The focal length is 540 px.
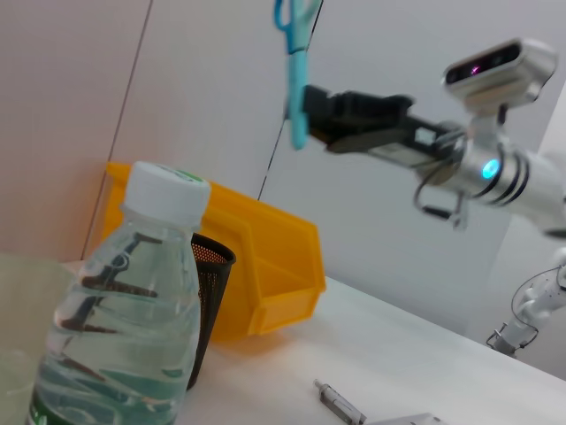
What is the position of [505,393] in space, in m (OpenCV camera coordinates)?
(0.261, 0.204, 0.622)

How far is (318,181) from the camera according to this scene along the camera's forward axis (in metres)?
0.931

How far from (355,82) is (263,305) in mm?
547

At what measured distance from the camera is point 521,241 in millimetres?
2410

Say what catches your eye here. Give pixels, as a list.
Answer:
- blue scissors [294, 72]

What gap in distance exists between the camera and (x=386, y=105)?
42.5 cm

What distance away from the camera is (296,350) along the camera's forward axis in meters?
0.551

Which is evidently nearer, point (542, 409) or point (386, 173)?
point (542, 409)

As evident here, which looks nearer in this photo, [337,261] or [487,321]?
[337,261]

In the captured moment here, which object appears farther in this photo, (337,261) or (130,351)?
(337,261)

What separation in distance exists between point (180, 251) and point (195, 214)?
17 millimetres

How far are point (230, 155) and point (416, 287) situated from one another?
36.6 cm

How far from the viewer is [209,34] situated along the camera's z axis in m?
0.680

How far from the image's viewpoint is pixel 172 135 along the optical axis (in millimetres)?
686

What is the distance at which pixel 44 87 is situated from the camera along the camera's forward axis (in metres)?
0.498

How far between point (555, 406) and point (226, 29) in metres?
0.612

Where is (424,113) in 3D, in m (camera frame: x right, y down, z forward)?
(0.235, -0.161, 0.862)

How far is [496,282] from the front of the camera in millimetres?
2460
